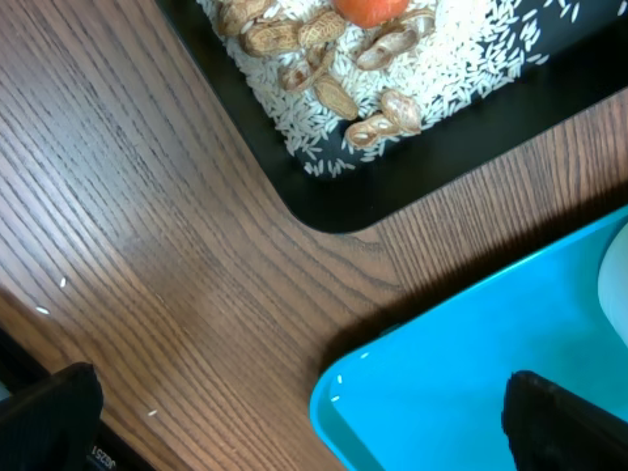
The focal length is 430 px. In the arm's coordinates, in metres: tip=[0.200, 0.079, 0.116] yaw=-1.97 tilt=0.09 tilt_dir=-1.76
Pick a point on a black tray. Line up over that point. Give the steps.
Black tray: at (606, 52)
Spot straight below the gripper: (279, 199)
Error right in the picture ≈ 0.134 m
Error up in the picture ≈ 0.068 m
Picture right, in the arm's axes = (cos(yaw), sin(yaw)) = (cos(-1.97), sin(-1.97)) = (-0.389, -0.921)
Picture up, in the arm's axes = (-sin(yaw), cos(yaw)) = (0.921, -0.389)
Move = error right × picture right + error up × picture up = 0.134 × (-0.389, -0.921) + 0.068 × (0.921, -0.389) = (0.011, -0.150) m
Target = tip + move = (0.200, 0.079) + (0.011, -0.150) = (0.211, -0.071) m
Distance to move = √(0.011² + (-0.150)²) = 0.150 m
Lined up to begin with (within 0.02 m)? 0.150 ≥ 0.02, so no
